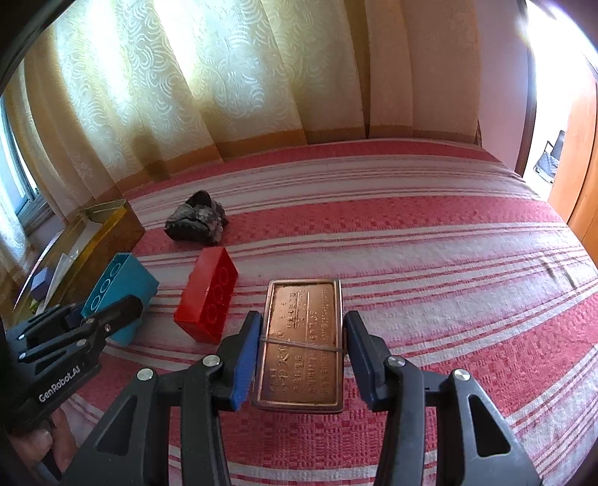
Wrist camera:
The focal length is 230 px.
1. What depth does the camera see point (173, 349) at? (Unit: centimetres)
Roughly 13.8 centimeters.
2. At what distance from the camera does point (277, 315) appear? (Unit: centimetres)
It's 11.8 centimeters away.
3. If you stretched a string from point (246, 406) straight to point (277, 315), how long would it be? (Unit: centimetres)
roughly 5.9 centimeters
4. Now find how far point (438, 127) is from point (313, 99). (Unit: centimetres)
It's about 23.7 centimeters.
